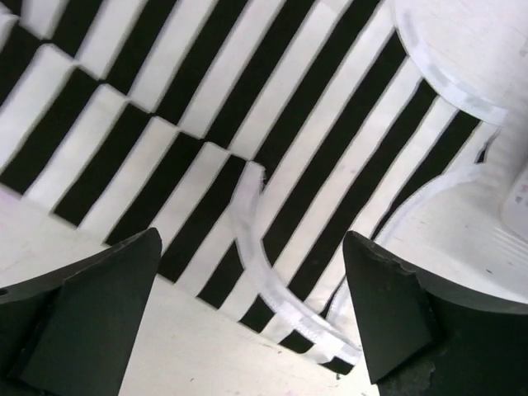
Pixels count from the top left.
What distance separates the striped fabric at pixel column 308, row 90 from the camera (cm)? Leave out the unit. 23.6
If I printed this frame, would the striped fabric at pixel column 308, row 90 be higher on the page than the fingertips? yes
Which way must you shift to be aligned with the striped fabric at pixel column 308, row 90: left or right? right
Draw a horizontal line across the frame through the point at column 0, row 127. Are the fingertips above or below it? below
